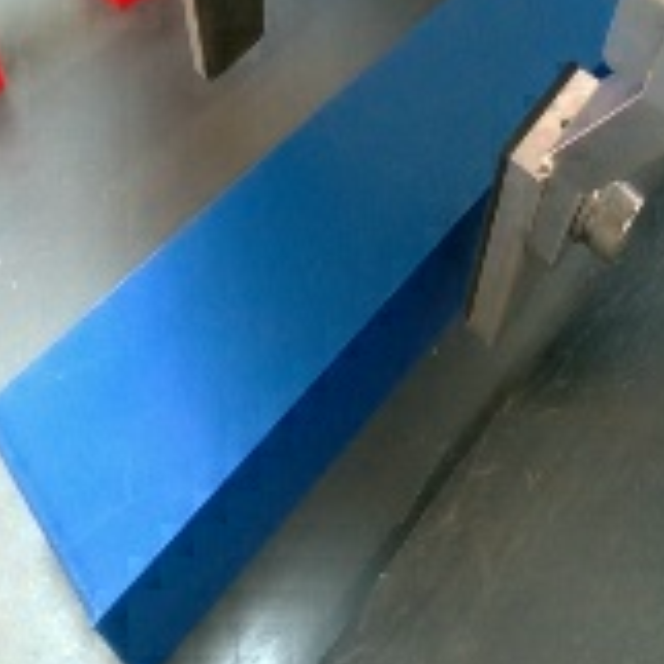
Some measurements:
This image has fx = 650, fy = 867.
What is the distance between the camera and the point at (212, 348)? The point at (212, 348) lies at roughly 11.8 cm from the camera.
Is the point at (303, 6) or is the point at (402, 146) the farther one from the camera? From the camera's viewpoint, the farther of the point at (303, 6) and the point at (402, 146) is the point at (303, 6).
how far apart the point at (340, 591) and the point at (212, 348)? The 3D distance between the point at (340, 591) and the point at (212, 348) comes to 4.9 cm.
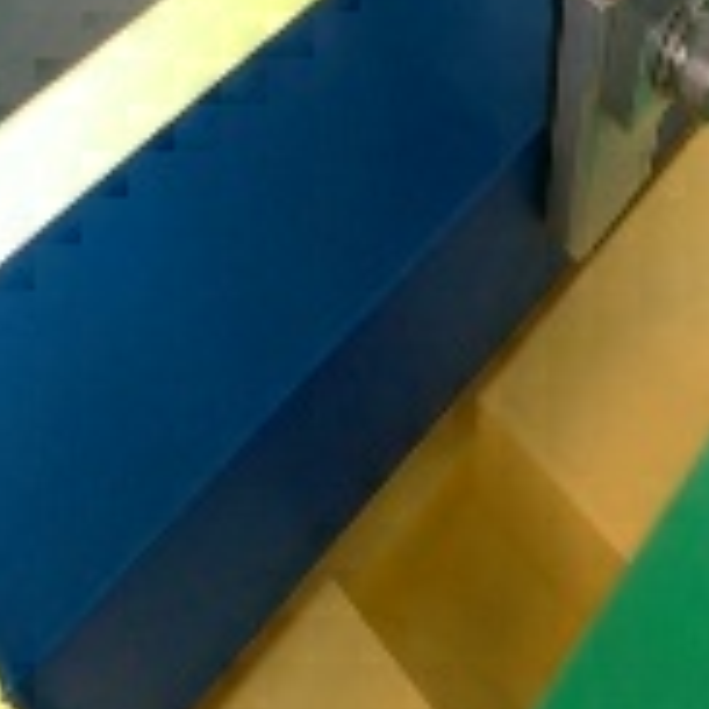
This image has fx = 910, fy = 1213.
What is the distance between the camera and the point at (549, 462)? The point at (549, 462) lies at roughly 14.4 cm from the camera.
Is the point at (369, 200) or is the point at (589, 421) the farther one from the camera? From the camera's viewpoint, the farther of the point at (369, 200) and the point at (589, 421) is the point at (589, 421).
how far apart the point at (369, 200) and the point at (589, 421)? The 3D distance between the point at (369, 200) and the point at (589, 421) comes to 5.3 cm.
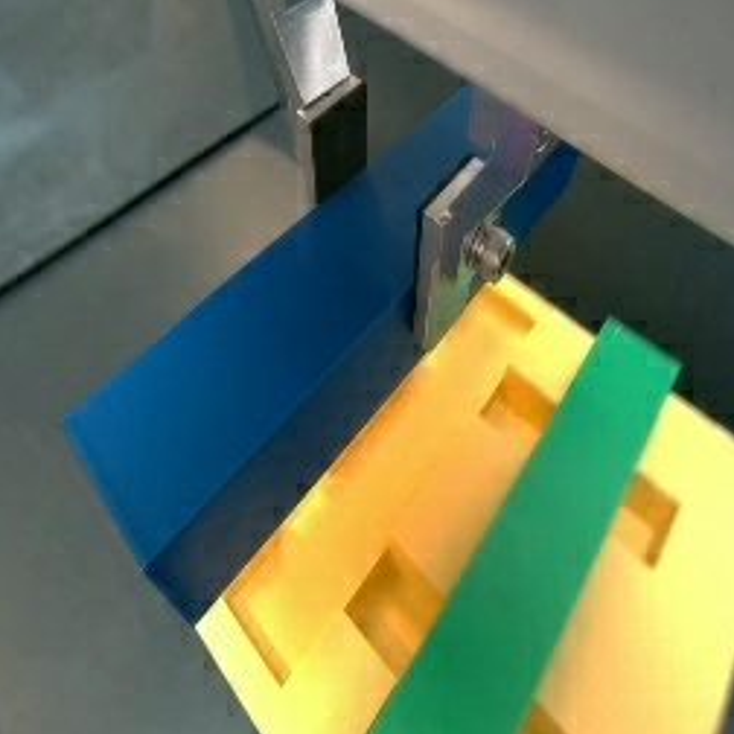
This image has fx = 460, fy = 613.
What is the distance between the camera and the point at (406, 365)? The point at (406, 365) lies at roughly 13.9 cm from the camera.
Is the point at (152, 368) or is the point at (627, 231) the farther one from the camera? From the camera's viewpoint, the farther of the point at (152, 368) and the point at (627, 231) is the point at (627, 231).
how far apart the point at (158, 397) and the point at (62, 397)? The 3D distance between the point at (158, 397) and the point at (62, 397) comes to 26.2 cm.
